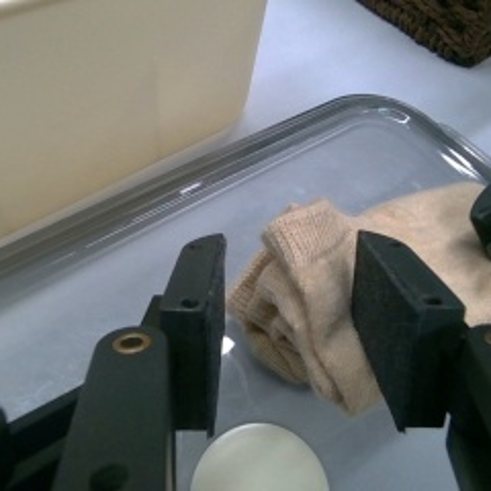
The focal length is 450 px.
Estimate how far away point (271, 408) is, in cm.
12.7
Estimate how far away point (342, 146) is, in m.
0.188
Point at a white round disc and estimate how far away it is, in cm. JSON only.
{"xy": [256, 459], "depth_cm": 11.5}
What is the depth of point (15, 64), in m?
0.103
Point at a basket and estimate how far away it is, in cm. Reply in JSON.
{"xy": [465, 29], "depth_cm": 21.5}
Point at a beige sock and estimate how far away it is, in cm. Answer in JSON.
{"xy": [289, 295], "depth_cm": 9.5}
